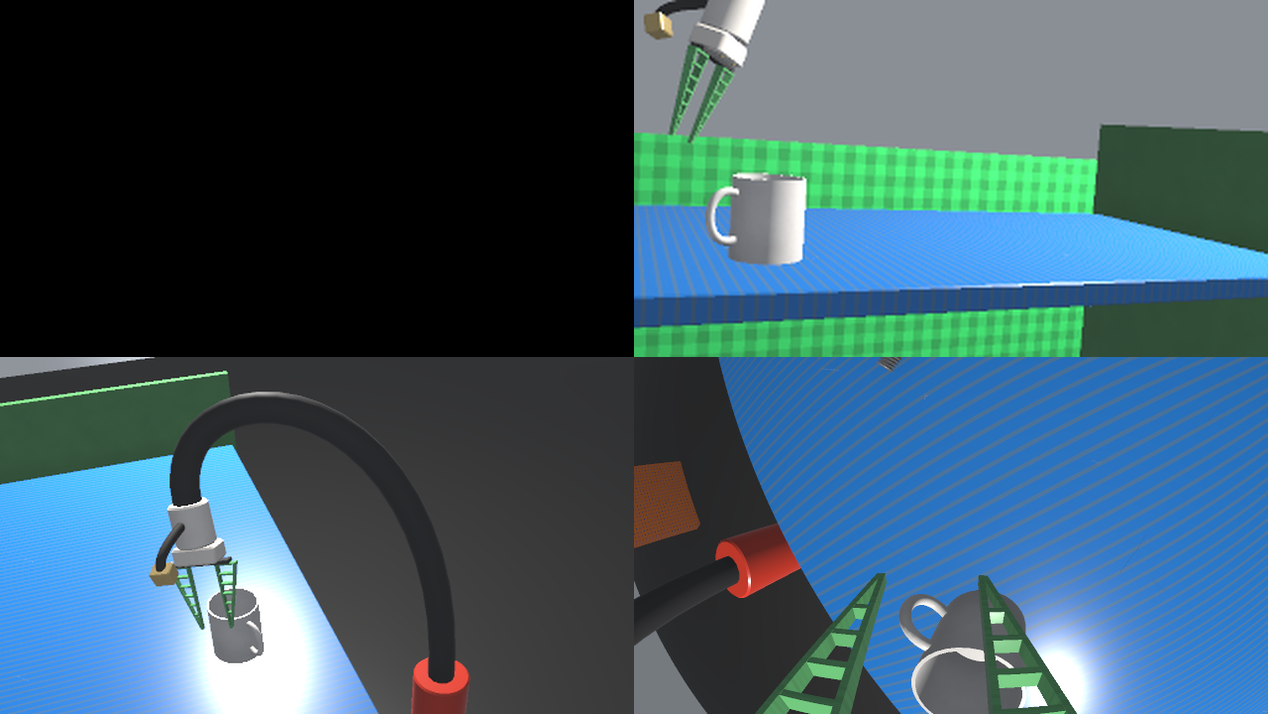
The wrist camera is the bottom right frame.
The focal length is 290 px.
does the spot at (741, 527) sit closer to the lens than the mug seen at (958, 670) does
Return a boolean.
false
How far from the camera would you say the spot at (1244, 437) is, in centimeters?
approx. 18.0 centimeters
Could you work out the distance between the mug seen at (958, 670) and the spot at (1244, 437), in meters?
approx. 0.393 meters
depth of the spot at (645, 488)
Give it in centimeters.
approx. 111.3 centimeters
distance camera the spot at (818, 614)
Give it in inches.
approx. 53.9 inches
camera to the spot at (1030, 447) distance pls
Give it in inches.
approx. 9.4 inches
